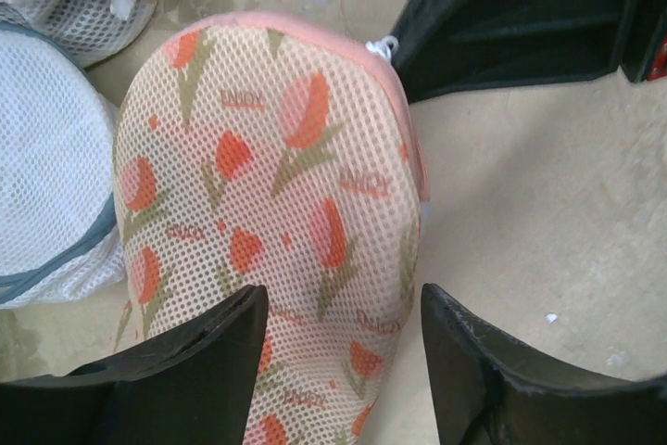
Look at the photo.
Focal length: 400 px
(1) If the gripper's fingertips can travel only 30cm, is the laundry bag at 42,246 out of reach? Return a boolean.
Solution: false
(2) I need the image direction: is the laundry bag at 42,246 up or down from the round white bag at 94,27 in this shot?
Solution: down
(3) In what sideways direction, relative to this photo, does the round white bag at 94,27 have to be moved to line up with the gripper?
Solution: right
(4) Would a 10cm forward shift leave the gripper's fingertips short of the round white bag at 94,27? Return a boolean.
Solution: true
